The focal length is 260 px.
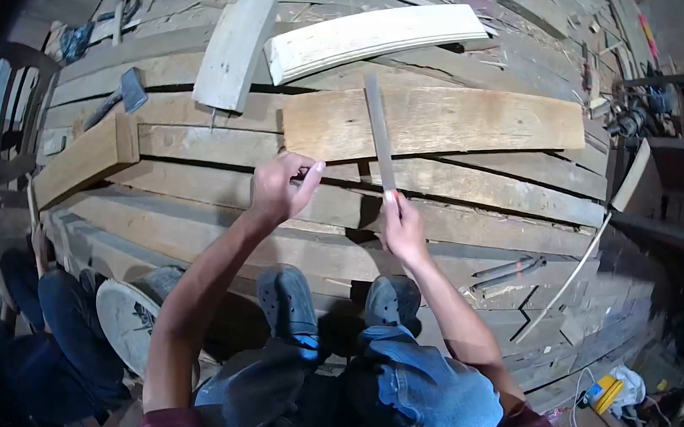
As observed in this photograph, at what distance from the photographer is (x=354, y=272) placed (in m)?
0.521

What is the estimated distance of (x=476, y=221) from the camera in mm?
507

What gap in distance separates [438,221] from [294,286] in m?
0.318

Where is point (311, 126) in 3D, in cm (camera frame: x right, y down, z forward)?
(-5.1, -13.6, 39.4)

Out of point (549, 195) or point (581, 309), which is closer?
point (549, 195)

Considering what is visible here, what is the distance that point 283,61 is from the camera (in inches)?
15.77

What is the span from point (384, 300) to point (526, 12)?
0.943 m

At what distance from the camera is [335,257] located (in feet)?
1.671

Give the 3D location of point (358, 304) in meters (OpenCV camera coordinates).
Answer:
(0.038, 0.232, 0.633)

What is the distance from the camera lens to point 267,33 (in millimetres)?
412

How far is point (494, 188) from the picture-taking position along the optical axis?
489 mm

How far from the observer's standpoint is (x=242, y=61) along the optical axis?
1.256ft

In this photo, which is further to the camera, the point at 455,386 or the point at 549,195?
the point at 549,195

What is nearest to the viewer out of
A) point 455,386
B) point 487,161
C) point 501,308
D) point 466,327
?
point 455,386

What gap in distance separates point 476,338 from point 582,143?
1.713ft

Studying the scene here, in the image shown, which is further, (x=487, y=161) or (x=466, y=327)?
(x=487, y=161)

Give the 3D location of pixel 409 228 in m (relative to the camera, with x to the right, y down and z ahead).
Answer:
(0.099, 0.023, 0.377)

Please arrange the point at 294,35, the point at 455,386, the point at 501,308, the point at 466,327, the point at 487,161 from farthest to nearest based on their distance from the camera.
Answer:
the point at 501,308, the point at 487,161, the point at 294,35, the point at 466,327, the point at 455,386

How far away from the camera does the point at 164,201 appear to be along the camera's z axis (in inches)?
18.45

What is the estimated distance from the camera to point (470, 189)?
0.490 m

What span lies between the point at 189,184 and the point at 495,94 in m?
0.628

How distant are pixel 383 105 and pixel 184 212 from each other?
0.439 meters

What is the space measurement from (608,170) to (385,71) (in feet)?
2.938
